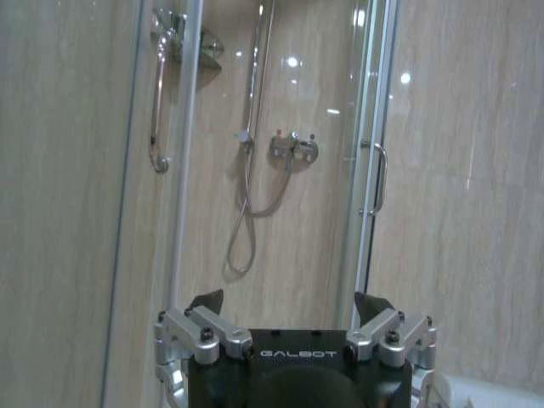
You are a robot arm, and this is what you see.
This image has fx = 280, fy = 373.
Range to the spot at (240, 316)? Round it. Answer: Estimated at 122 cm.
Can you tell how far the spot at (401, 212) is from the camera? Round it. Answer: The depth is 119 cm.
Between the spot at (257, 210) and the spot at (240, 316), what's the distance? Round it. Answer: Just about 36 cm.
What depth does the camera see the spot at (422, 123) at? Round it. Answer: The spot at (422, 123) sits about 119 cm away.
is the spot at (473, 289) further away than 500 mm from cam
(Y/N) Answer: Y.
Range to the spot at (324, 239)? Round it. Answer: Approximately 121 cm.
